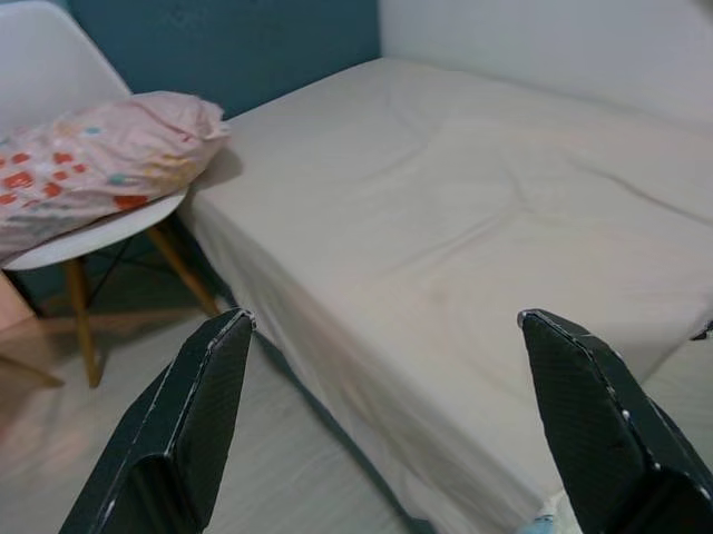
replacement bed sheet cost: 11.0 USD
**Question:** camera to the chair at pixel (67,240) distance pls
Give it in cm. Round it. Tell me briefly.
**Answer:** 91 centimeters.

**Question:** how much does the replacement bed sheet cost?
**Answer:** 11.0 USD

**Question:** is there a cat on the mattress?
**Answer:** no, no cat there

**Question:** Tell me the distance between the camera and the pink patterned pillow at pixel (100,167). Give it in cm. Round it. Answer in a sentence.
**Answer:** I'd estimate 89 centimeters.

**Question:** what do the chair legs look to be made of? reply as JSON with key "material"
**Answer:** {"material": "wood"}

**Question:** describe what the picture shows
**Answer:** A bed with a pale sheet next to a white chair holding a pink patterned pillow, with two dark gripper fingers in the foreground.

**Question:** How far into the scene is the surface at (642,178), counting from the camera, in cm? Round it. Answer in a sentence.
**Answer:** I'd say 81 centimeters.

